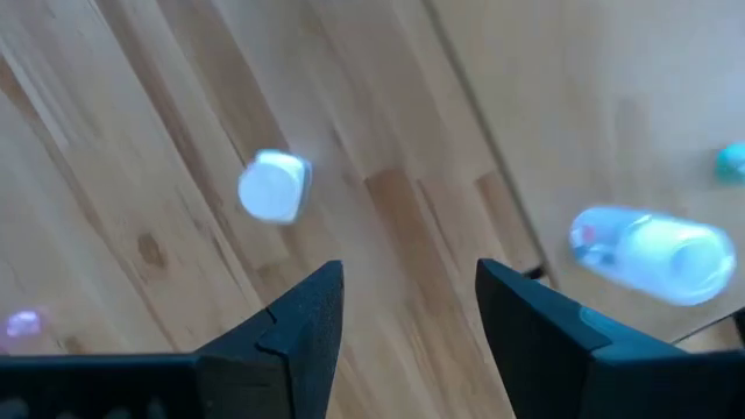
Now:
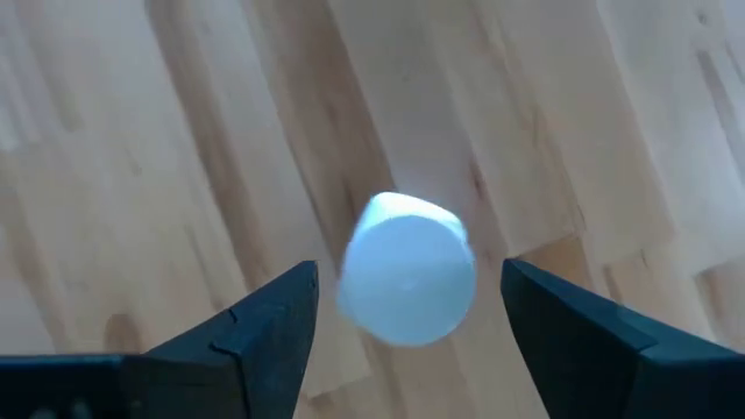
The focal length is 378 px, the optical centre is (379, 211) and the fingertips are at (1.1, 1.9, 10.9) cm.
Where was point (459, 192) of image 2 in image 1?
[326, 144]
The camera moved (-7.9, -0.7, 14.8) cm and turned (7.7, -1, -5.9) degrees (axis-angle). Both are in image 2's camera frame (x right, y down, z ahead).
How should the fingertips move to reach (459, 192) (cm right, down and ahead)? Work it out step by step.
Same point in image 1: (326, 144)
Lens distortion: small
Without the rotation = (326, 144) rotated by (-7.7, 1, 5.9) degrees = (338, 191)
Disparity in x = 338 - 459 = -121 px
Pixels from centre = 338 - 379 = -41 px
Depth = (focal length × move right - pixels from centre × move ahead) / disparity = (378 × (-7.9) - (-41) × 14.8) / (-121) = (-2986.2 - (-606.8)) / (-121) = -2379.4 / (-121) = 19.7 cm
Right of the camera = (x - centre x) × depth / focal length = (459 - 379) × 19.7 / 378 = 4.2 cm
Down from the camera = (y - centre y) × depth / focal length = (192 - 211) × 19.7 / 378 = -1.0 cm
Offset = (right, down, depth) - fingertips = (4.2, -1.0, 19.7) - (1.1, 1.9, 10.9) = (3.1, -2.9, 8.8) cm
If I closed now, would that point be between the fingertips? no
